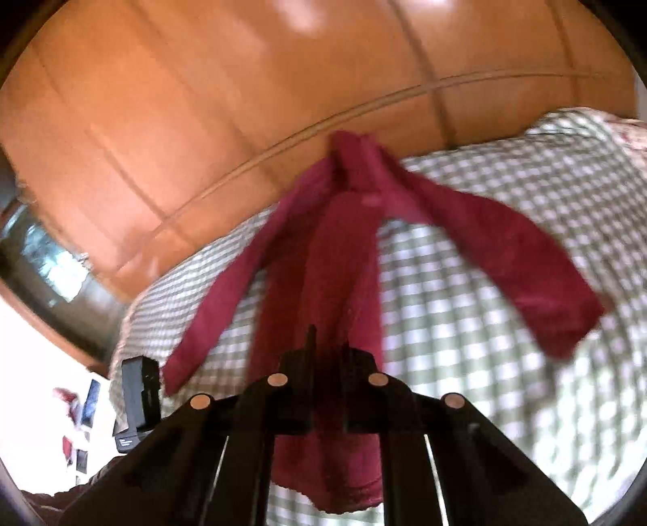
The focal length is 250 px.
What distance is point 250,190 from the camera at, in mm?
589 millimeters
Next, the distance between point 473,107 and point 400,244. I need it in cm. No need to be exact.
38 centimeters
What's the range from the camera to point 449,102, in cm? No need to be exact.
37 centimeters
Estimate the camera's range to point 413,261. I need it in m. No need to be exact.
0.29 meters
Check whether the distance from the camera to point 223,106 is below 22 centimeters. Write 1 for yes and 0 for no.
0
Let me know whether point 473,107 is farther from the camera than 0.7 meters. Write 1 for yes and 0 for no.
0
